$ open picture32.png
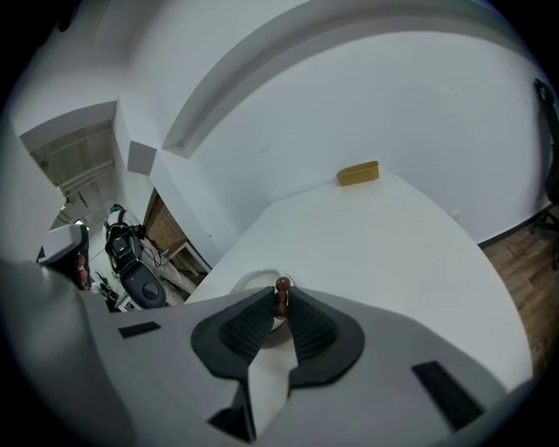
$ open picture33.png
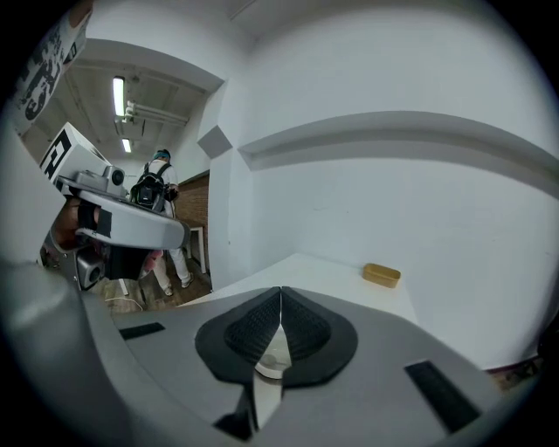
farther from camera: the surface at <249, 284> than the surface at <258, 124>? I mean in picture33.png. no
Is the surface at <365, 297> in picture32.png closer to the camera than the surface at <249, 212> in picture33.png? yes
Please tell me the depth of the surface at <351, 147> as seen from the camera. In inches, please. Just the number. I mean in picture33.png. 24.7
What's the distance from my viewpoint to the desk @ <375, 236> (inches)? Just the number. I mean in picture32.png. 8.6
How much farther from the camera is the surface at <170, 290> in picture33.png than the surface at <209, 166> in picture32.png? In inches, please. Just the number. 15.9
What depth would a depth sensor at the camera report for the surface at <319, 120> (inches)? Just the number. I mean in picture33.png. 22.1
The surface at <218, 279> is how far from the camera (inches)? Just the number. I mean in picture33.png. 46.6
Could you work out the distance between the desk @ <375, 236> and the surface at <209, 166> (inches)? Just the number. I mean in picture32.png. 40.4
